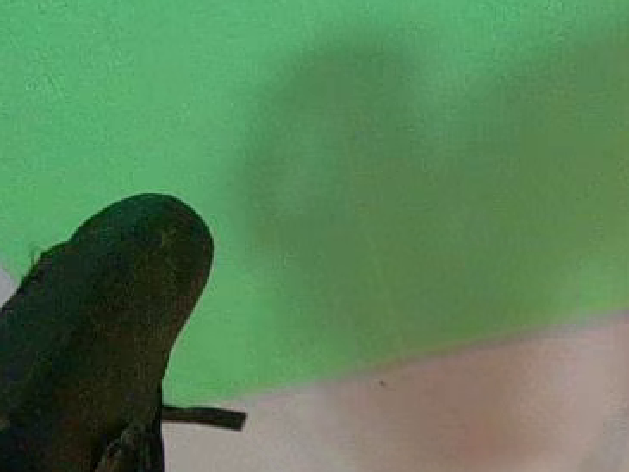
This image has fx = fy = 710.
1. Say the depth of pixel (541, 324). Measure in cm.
34.5 centimeters.
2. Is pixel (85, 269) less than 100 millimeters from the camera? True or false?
True.
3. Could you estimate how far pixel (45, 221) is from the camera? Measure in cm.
29.9 centimeters.
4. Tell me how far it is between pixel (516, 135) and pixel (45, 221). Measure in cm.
19.6 centimeters.
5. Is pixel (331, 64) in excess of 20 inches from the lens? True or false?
False.
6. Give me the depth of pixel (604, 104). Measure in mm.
269 millimeters.
